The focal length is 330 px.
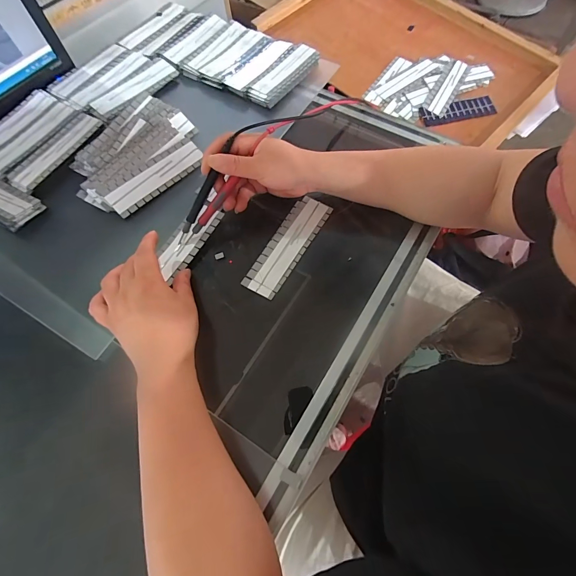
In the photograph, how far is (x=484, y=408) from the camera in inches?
15.08

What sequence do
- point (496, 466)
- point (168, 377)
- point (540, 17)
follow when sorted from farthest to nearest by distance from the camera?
point (540, 17) → point (496, 466) → point (168, 377)

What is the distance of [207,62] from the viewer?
0.49 metres

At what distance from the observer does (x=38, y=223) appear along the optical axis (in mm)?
391

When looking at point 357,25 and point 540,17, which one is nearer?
point 357,25

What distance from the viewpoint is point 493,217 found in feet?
1.10

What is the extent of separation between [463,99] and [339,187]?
1.211 feet

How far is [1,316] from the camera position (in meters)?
0.34

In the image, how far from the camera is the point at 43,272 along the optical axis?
363mm

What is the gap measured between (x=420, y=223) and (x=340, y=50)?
0.43 meters

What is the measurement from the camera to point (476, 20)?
575mm

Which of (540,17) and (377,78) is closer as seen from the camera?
(377,78)

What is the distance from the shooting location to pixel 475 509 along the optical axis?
0.31 meters

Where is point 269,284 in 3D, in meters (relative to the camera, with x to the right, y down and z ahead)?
(-0.020, -0.005, 0.353)

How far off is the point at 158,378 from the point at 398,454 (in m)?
0.28

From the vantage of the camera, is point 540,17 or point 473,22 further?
point 540,17

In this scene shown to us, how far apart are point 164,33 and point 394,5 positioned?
0.44m

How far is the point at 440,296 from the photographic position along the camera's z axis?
0.52 metres

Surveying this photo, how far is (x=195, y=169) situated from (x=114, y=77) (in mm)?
223

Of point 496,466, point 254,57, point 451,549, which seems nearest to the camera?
point 451,549

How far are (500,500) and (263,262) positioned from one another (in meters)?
0.33

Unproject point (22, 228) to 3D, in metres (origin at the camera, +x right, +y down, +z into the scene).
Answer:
(-0.307, -0.070, 0.384)

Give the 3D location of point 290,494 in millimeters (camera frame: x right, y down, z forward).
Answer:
(3, 171, 281)
